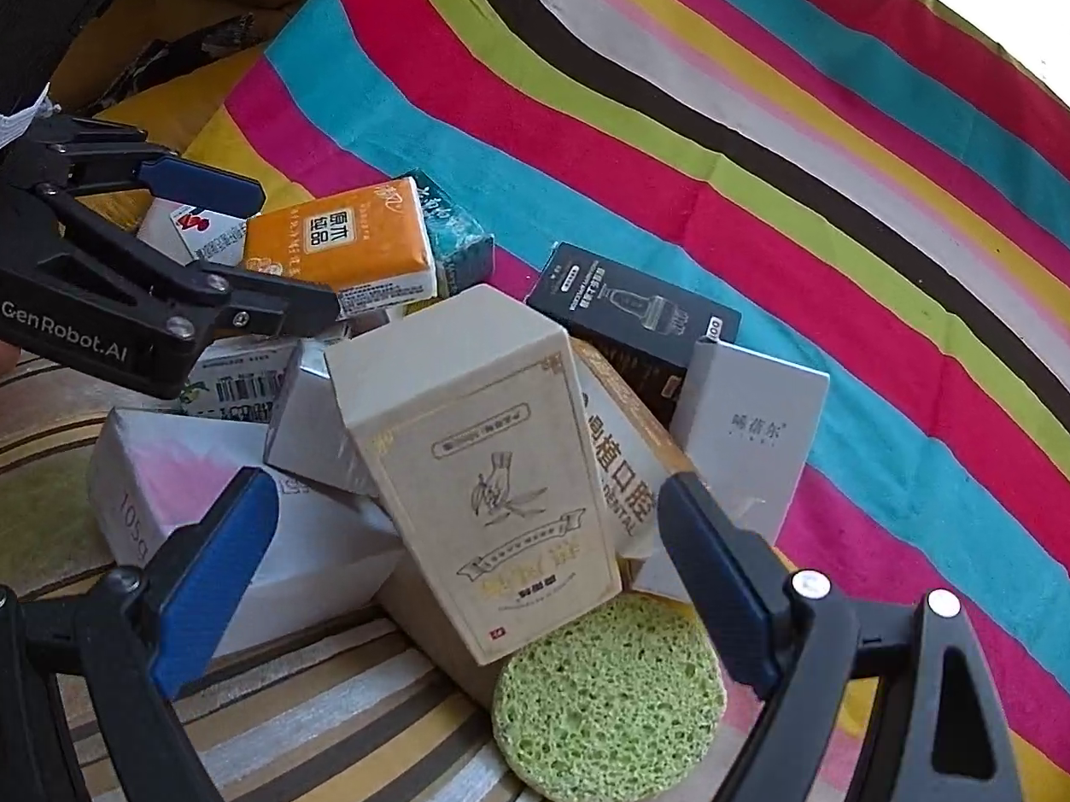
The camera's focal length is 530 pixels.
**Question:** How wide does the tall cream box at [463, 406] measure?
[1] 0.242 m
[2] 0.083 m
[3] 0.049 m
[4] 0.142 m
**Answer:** [3] 0.049 m

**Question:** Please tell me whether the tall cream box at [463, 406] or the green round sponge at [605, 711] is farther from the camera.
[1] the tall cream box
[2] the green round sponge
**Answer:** [2] the green round sponge

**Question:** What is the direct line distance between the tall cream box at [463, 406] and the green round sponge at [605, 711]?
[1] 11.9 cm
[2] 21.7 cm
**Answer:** [1] 11.9 cm

